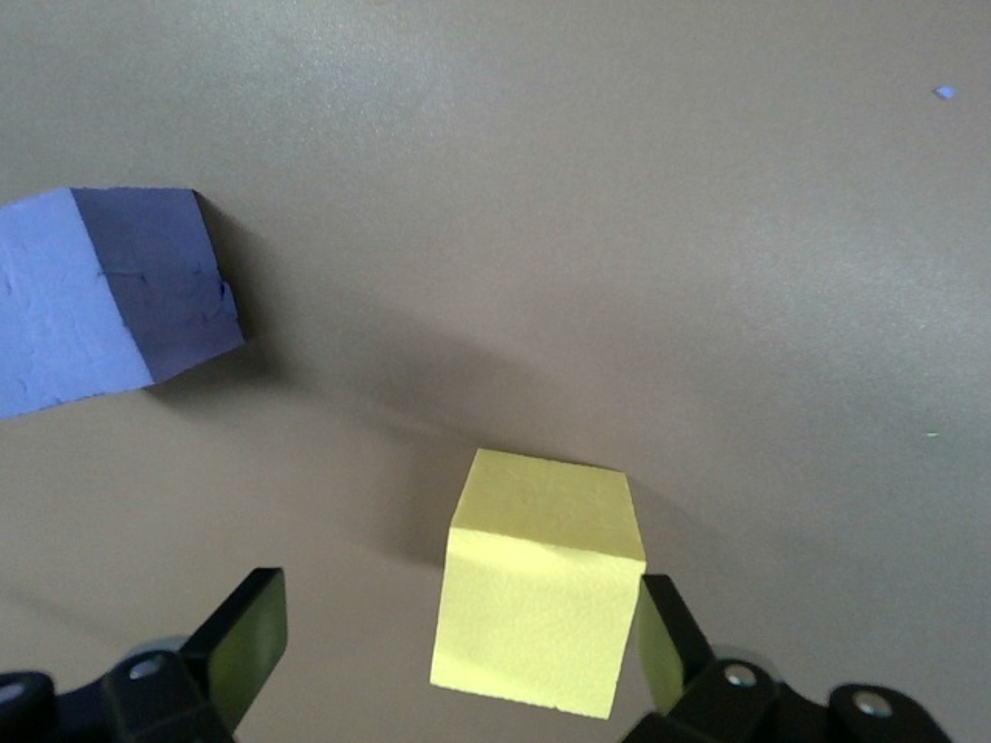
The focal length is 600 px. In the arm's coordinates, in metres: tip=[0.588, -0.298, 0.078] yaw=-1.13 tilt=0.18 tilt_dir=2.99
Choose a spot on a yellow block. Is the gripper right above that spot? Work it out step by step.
Yellow block: at (545, 565)
Spot straight below the gripper: (473, 565)
Gap right in the picture ≈ 0.023 m
Gap up in the picture ≈ 0.001 m
Picture right, in the arm's axes = (cos(yaw), sin(yaw)) = (cos(-1.13), sin(-1.13)) = (0.427, -0.904)
Picture up, in the arm's axes = (-sin(yaw), cos(yaw)) = (0.904, 0.427)
Move = gap right × picture right + gap up × picture up = 0.023 × (0.427, -0.904) + 0.001 × (0.904, 0.427) = (0.011, -0.020) m
Goal = tip + move = (0.588, -0.298) + (0.011, -0.020) = (0.599, -0.318) m
Distance to move = √(0.011² + (-0.020)²) = 0.023 m
Lined up (within 0.02 m)? 0.023 ≥ 0.02, so no
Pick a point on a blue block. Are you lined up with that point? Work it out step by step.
Blue block: at (115, 294)
Spot straight below the gripper: (473, 565)
Gap right in the picture ≈ -0.108 m
Gap up in the picture ≈ 0.083 m
Picture right, in the arm's axes = (cos(yaw), sin(yaw)) = (cos(-1.13), sin(-1.13)) = (0.427, -0.904)
Picture up, in the arm's axes = (-sin(yaw), cos(yaw)) = (0.904, 0.427)
Move = gap right × picture right + gap up × picture up = -0.108 × (0.427, -0.904) + 0.083 × (0.904, 0.427) = (0.029, 0.133) m
Goal = tip + move = (0.588, -0.298) + (0.029, 0.133) = (0.617, -0.165) m
Distance to move = √(0.029² + 0.133²) = 0.136 m
Lined up (within 0.02 m)? 0.136 ≥ 0.02, so no
